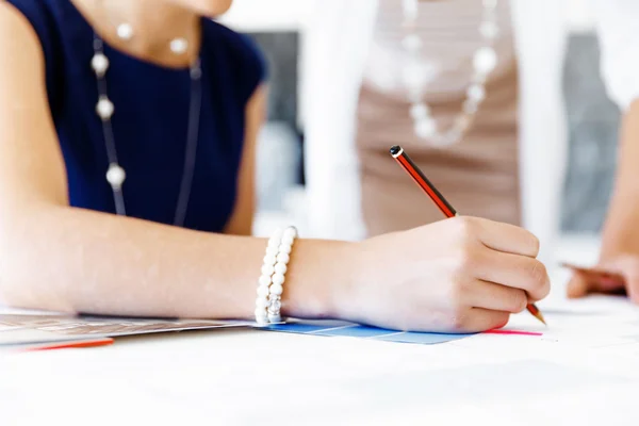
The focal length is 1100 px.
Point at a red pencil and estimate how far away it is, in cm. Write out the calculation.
Pixel: (438, 197)
Opposite edges: (393, 148), (544, 323)
Size in pixels = √((544 - 393)² + (323 - 148)²) = 231 px
True size ≈ 15.4 cm
Distance from the camera = focal length × true size / size in pixels = 1100 × 15.4 / 231 = 73.3 cm
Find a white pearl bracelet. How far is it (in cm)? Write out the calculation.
Pixel: (274, 276)
Opposite edges: (263, 324), (284, 229)
Size in pixels = √((284 - 263)² + (324 - 229)²) = 97 px
True size ≈ 6.6 cm
Distance from the camera = focal length × true size / size in pixels = 1100 × 6.6 / 97 = 74.8 cm
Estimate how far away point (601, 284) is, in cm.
92.4
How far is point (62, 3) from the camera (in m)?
1.04
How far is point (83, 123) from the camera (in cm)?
108.2
